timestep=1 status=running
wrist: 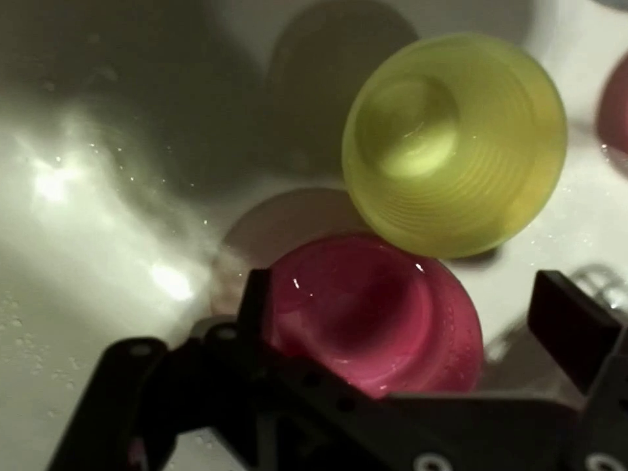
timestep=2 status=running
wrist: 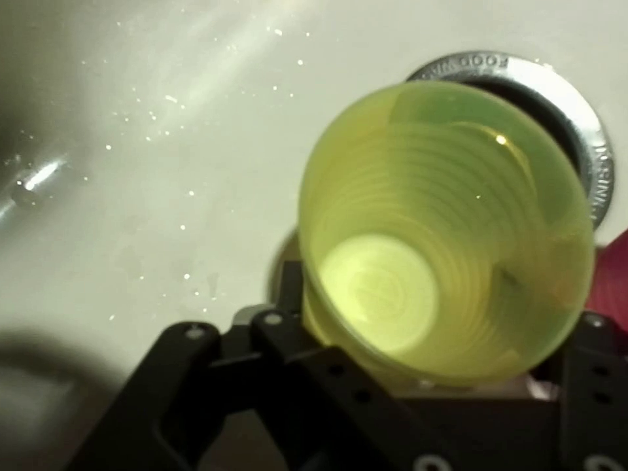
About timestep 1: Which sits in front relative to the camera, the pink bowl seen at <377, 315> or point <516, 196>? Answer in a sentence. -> Of the pink bowl seen at <377, 315> and point <516, 196>, the camera is closer to point <516, 196>.
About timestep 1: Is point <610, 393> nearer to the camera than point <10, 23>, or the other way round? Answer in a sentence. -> Of point <10, 23> and point <610, 393>, the one in front from the camera's view is point <610, 393>.
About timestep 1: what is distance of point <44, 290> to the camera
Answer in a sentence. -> The distance between the camera and point <44, 290> comes out to 23.8 centimetres.
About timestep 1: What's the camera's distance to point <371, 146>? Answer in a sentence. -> Point <371, 146> lies at roughly 24.0 centimetres from the camera.
